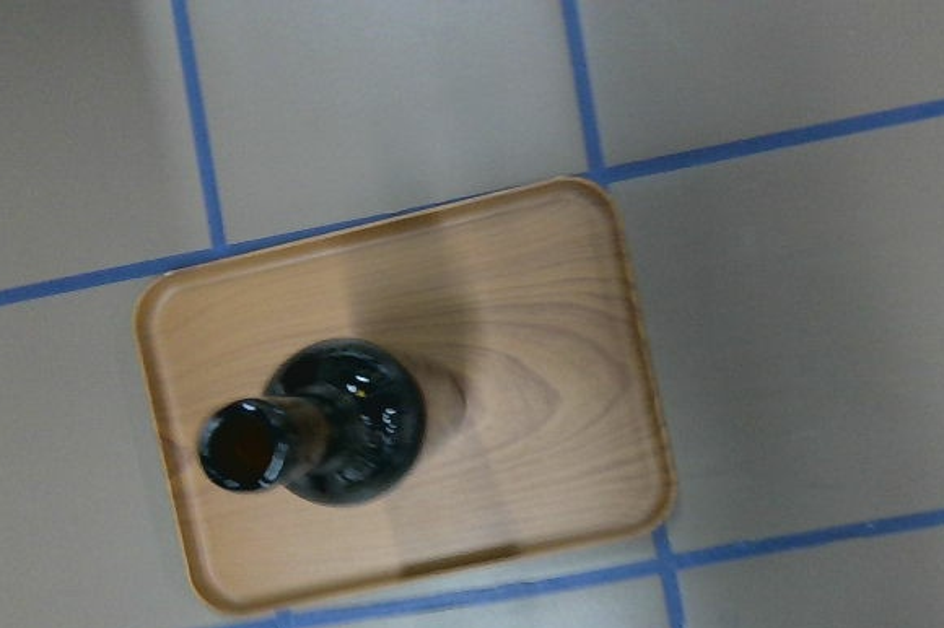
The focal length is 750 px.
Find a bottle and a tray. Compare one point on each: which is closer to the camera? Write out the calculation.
Bottle: at (334, 430), depth ≈ 27.1 cm
Tray: at (503, 288), depth ≈ 47.0 cm
Comparison: 27.1 < 47.0
Closer to the camera: bottle
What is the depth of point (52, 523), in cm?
49.5
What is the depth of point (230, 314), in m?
0.48
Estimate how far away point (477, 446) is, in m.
0.47
